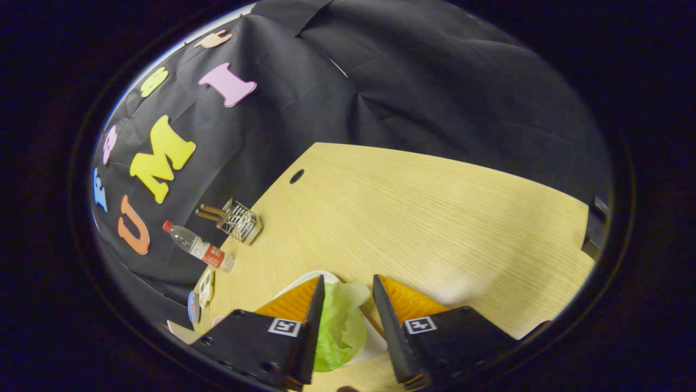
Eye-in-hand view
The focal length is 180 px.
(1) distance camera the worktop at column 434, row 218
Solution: I'd say 6 in.
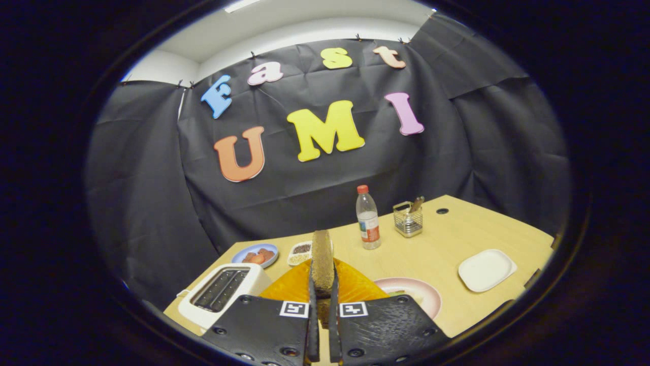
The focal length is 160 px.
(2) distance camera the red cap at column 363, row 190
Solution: I'd say 18 in.
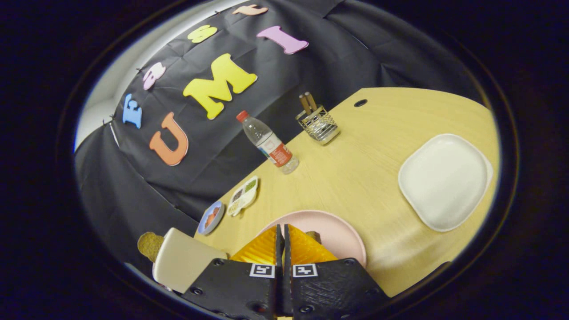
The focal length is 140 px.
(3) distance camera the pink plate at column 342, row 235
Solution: I'd say 6 in.
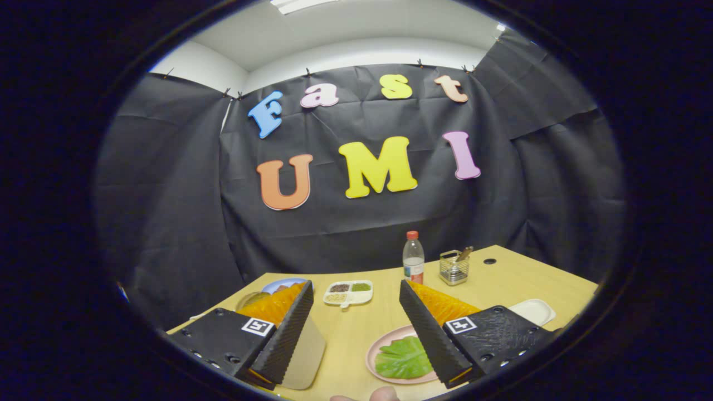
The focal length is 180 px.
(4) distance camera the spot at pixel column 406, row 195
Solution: I'd say 34 in.
